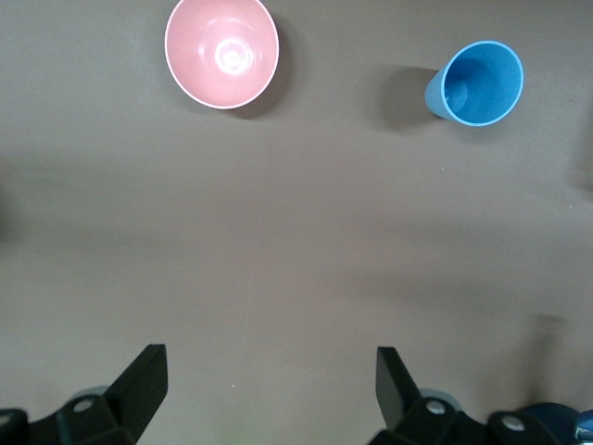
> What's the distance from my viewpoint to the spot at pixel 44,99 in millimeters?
494 millimeters
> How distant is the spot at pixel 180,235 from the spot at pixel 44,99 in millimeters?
263 millimeters
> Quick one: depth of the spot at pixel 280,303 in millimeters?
552 millimeters
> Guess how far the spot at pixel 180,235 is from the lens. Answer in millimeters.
533 millimeters
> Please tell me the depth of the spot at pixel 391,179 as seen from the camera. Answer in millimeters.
498 millimeters
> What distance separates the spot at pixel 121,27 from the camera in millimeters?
467 millimeters
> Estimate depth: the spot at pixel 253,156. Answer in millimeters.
500 millimeters
